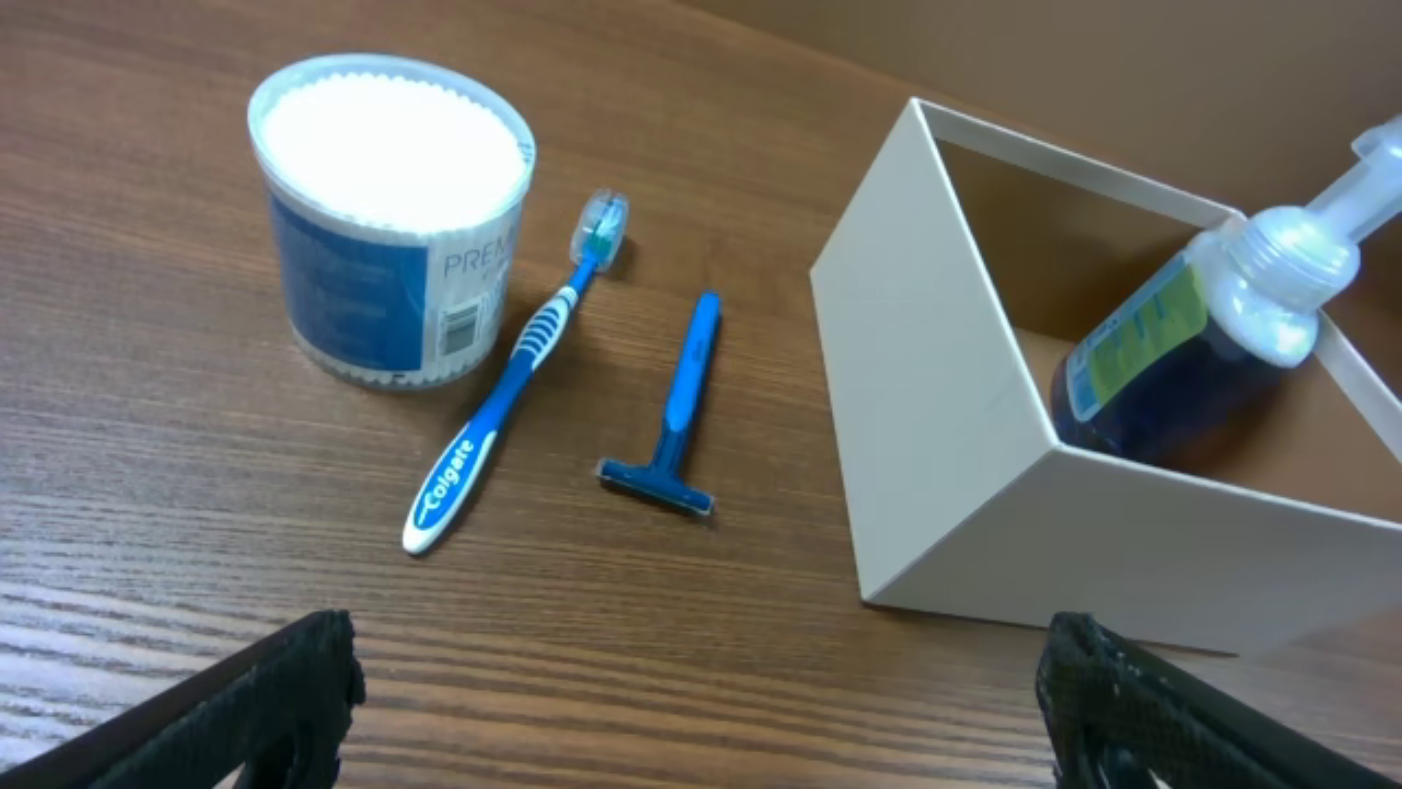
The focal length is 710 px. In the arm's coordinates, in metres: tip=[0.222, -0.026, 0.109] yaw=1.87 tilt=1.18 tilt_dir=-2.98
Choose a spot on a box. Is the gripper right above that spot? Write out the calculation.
Box: at (1223, 551)
Spot straight below the gripper: below the picture
Error right in the picture: about 0.193 m
Error up in the picture: about 0.072 m
Picture right, in the arm's axes = (cos(yaw), sin(yaw)) = (cos(1.87), sin(1.87)) = (-0.295, 0.956)
Picture up, in the arm's axes = (-sin(yaw), cos(yaw)) = (-0.956, -0.295)
Move = error right * picture right + error up * picture up = 0.193 * (-0.295, 0.956) + 0.072 * (-0.956, -0.295) = (-0.126, 0.163) m
New position = tip + move = (0.222, -0.026) + (-0.126, 0.163) = (0.096, 0.137) m
Distance to move = sqrt((-0.126)^2 + 0.163^2) = 0.206 m
Lined up (within 0.02 m)? 0.206 >= 0.02, so no
